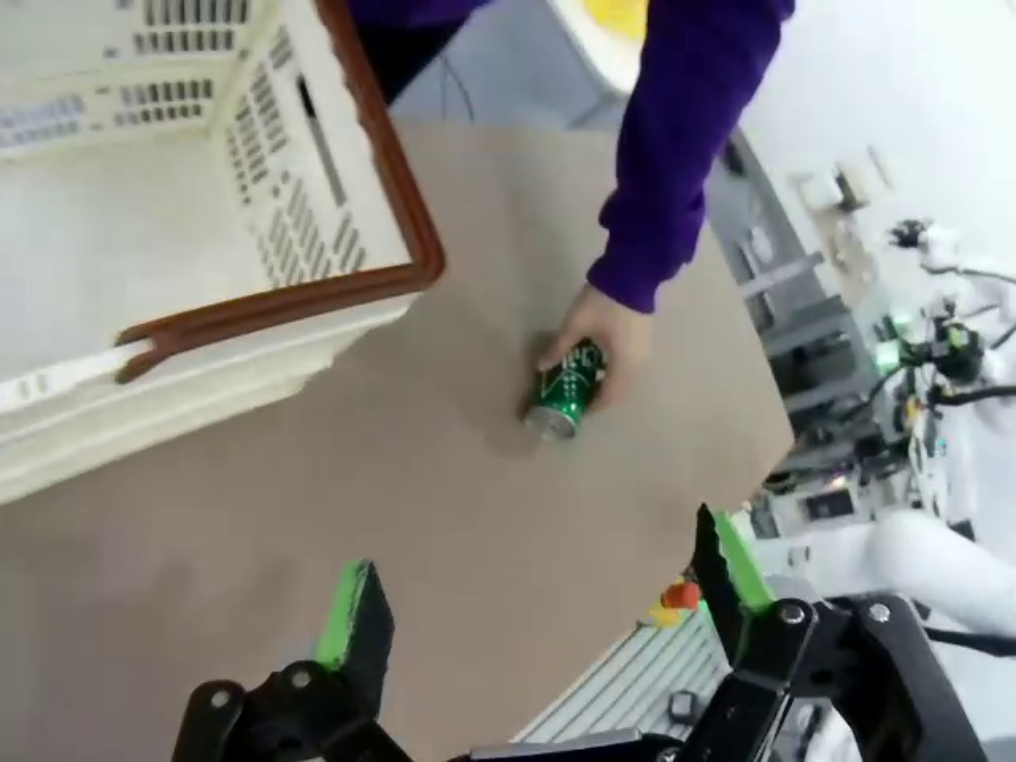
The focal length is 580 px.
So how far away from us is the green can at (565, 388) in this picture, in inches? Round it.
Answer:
20 in
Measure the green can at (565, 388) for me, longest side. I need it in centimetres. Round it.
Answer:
10 cm
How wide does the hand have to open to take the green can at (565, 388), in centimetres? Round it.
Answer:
6 cm
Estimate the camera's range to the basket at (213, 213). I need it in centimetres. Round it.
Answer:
40 cm
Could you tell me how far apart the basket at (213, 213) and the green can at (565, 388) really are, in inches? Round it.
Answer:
13 in
